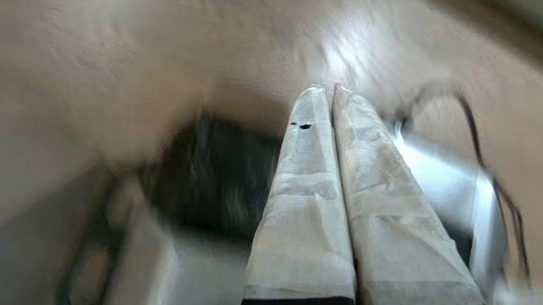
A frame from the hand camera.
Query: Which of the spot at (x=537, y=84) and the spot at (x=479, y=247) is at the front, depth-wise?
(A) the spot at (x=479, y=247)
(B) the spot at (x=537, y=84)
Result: A
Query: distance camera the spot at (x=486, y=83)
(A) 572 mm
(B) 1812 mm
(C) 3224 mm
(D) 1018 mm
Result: D
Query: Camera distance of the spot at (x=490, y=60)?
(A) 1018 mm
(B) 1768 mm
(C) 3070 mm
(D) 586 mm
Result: A
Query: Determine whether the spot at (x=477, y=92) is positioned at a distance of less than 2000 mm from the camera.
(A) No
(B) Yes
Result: B
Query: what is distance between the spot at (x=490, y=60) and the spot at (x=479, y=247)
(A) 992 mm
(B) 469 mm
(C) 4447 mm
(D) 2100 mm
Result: B
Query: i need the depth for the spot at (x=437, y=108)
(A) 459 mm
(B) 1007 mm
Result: B
